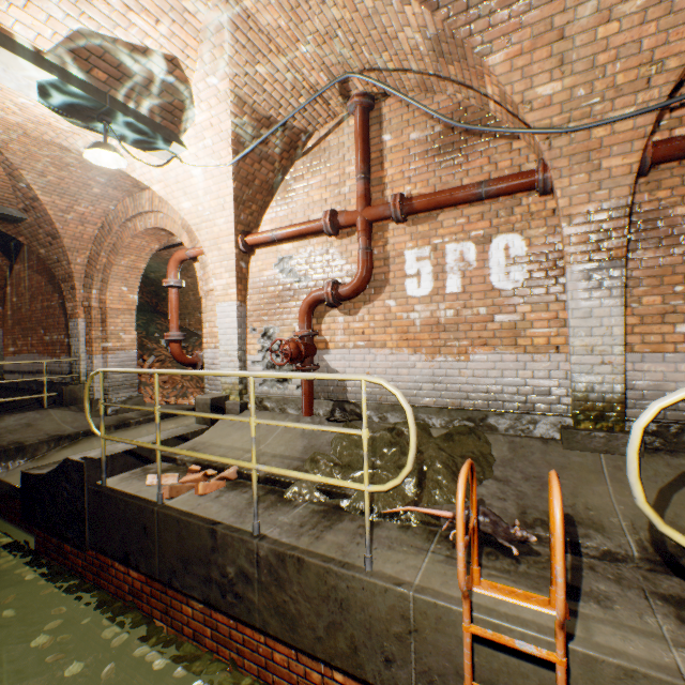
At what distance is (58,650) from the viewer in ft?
14.5

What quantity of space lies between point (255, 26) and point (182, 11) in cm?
67

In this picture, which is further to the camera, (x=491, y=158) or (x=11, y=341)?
(x=11, y=341)

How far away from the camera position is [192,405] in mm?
9383

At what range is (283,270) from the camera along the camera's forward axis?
17.7ft

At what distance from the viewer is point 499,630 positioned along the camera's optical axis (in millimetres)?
1864

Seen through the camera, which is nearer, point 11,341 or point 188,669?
point 188,669

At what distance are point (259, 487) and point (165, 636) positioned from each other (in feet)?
5.00

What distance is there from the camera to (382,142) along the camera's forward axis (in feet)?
15.0

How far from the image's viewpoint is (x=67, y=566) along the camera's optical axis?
14.0 ft

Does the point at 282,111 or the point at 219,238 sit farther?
the point at 219,238

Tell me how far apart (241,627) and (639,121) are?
5552 millimetres

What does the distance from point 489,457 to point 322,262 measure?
3349 millimetres

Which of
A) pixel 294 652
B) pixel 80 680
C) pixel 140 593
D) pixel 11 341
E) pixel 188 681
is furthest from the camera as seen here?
pixel 11 341

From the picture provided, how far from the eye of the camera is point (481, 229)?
4023 millimetres

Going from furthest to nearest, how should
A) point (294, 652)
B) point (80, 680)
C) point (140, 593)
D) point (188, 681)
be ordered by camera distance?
point (80, 680) → point (140, 593) → point (188, 681) → point (294, 652)

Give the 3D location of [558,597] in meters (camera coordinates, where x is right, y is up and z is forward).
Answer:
(0.97, -1.14, 1.54)

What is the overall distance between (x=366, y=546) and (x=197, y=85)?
5.06 metres

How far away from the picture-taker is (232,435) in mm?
5043

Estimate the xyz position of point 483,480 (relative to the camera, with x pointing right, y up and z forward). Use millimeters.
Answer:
(1353, -1322, 3293)

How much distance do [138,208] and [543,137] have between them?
7.16 m

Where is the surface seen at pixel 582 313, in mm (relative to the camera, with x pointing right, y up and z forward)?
(2391, 293, 3408)

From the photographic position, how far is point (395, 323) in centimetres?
454
